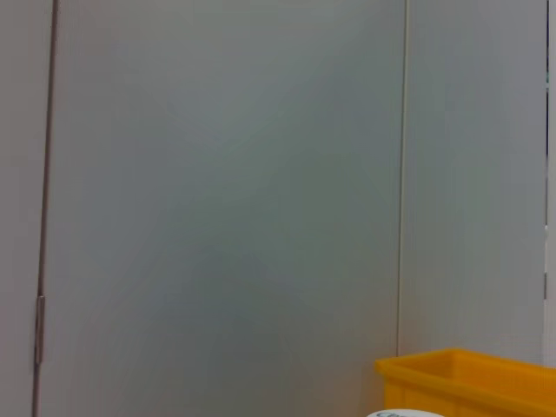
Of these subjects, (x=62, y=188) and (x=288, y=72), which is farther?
(x=288, y=72)

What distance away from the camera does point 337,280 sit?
0.55 m

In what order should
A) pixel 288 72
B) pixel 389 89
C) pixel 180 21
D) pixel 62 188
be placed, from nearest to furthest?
pixel 62 188
pixel 180 21
pixel 288 72
pixel 389 89

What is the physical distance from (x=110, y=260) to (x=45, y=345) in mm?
73

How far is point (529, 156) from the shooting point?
84.4 cm

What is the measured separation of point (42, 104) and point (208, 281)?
18.9 centimetres

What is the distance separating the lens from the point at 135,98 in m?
0.41

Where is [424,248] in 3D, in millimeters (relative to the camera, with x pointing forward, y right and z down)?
(653, 188, 46)

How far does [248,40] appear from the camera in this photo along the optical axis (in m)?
0.48

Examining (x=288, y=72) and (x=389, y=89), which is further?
(x=389, y=89)

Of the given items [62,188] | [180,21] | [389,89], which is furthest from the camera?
[389,89]

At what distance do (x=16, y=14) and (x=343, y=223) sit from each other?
1.151 ft

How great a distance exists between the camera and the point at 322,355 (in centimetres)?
53.6

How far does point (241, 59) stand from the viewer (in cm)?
47.7

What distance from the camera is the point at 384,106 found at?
607mm

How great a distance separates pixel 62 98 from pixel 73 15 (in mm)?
61

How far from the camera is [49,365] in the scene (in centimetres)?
37.2

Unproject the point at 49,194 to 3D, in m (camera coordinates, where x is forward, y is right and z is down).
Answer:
(0.373, -0.155, -0.012)

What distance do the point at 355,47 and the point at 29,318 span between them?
1.369 feet

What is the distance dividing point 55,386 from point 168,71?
9.92 inches

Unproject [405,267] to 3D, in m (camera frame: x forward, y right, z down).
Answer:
(0.628, 0.158, 0.067)

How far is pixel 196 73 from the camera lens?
1.467ft

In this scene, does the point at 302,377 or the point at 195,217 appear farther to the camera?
the point at 302,377
